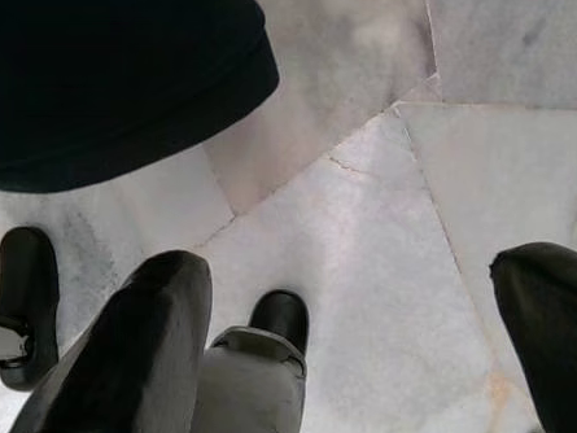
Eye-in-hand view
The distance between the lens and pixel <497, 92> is 25.1 inches.
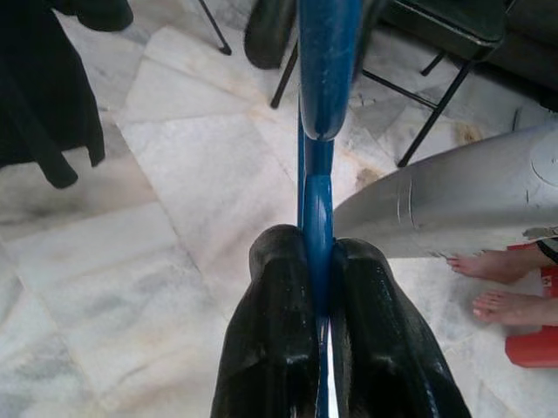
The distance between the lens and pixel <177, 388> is 28.4 inches.
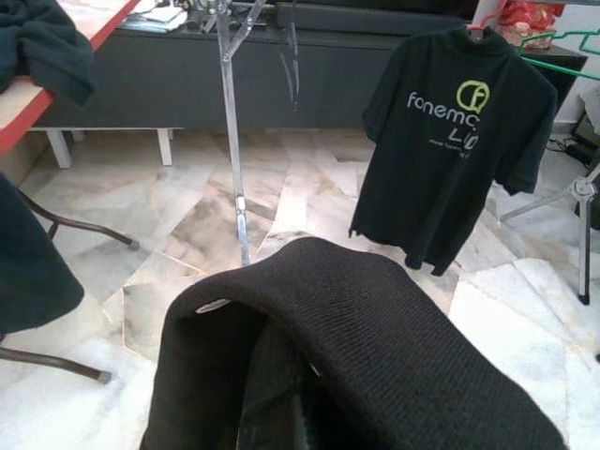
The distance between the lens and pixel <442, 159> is 36.9 inches.
